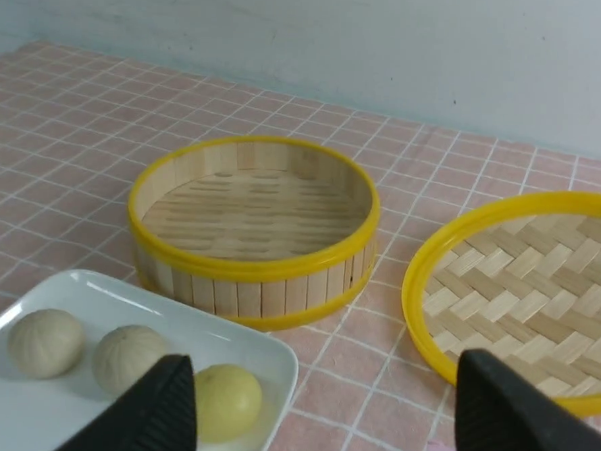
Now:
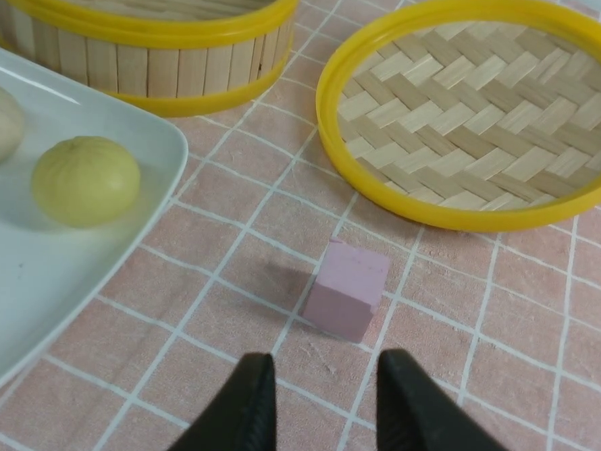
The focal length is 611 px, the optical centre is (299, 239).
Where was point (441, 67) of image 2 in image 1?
[511, 258]
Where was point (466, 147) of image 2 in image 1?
[546, 333]
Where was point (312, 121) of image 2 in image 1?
[401, 319]
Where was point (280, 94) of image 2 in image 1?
[370, 296]
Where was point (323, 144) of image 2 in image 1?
[413, 341]
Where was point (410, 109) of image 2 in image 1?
[488, 299]
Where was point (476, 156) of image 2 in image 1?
[556, 340]
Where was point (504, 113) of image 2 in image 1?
[577, 297]
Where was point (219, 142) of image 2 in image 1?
[322, 349]
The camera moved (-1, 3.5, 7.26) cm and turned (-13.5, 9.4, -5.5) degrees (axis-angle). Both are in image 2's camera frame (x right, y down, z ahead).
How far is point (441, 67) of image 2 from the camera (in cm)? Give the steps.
Match in image 1: (511, 258)
Lens distortion: small
With the camera's turn undone = (511, 258) rotated by (13.5, -9.4, 5.5) degrees = (410, 130)
Shift in y = 130 − 67 = 63 px
Pixels from centre = 130 − 239 = -109 px
Depth = (focal length × move down − pixels from centre × move ahead) ÷ shift = (611 × 3.5 − (-109) × 7.26) ÷ 63 = (2138.5 − (-791.34)) ÷ 63 = 2929.84 ÷ 63 = 46.5 cm
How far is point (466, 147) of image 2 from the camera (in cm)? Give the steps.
Match in image 1: (546, 333)
Lens distortion: small
With the camera's turn undone = (546, 333) rotated by (13.5, -9.4, 5.5) degrees = (431, 204)
Shift in y = 204 − 147 = 57 px
Pixels from centre = 204 − 239 = -35 px
Depth = (focal length × move down − pixels from centre × move ahead) ÷ shift = (611 × 3.5 − (-35) × 7.26) ÷ 57 = (2138.5 − (-254.1)) ÷ 57 = 2392.6 ÷ 57 = 42.0 cm
